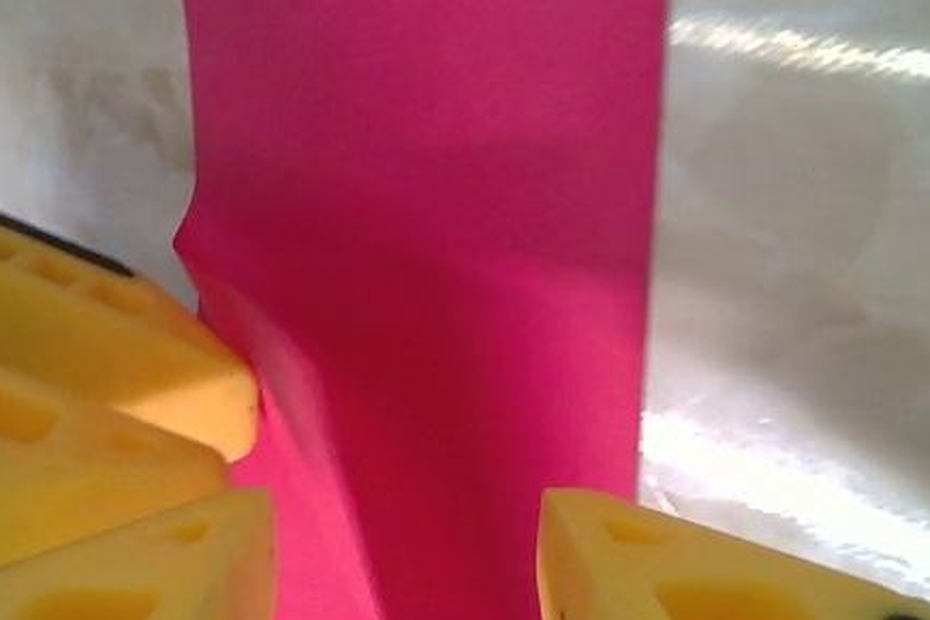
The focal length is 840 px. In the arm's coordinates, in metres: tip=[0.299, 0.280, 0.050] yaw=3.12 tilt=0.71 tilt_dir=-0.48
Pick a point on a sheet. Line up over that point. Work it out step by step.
Sheet: at (426, 9)
Where the gripper would land: (570, 414)
Error right in the image ≈ -0.024 m
Error up in the image ≈ 0.059 m
Image right, in the arm's axes = (cos(yaw), sin(yaw)) = (cos(3.12), sin(3.12)) = (-1.000, 0.022)
Image up, in the arm's axes = (-sin(yaw), cos(yaw)) = (-0.022, -1.000)
Move = error right × image right + error up × image up = -0.024 × (-1.000, 0.022) + 0.059 × (-0.022, -1.000) = (0.023, -0.060) m
New position = tip + move = (0.299, 0.280) + (0.023, -0.060) = (0.322, 0.220) m
Length of the move = √(0.023² + (-0.060)²) = 0.064 m
Already lined up (within 0.02 m)? 0.064 ≥ 0.02, so no
